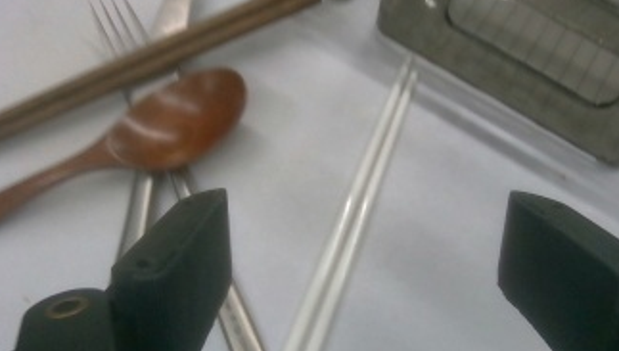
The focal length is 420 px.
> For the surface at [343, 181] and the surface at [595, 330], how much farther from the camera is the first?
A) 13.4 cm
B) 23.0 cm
A
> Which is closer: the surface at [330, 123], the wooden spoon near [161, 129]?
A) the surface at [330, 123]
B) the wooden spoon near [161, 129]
B
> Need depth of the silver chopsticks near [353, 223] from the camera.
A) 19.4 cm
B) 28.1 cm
A
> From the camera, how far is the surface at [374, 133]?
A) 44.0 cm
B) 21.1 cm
B
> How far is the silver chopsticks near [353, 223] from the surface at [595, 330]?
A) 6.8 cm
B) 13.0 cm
B
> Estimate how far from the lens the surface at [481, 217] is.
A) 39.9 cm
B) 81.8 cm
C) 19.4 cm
C
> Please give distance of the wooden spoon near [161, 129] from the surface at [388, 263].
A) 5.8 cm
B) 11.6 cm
B
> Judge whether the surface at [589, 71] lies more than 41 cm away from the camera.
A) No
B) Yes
A
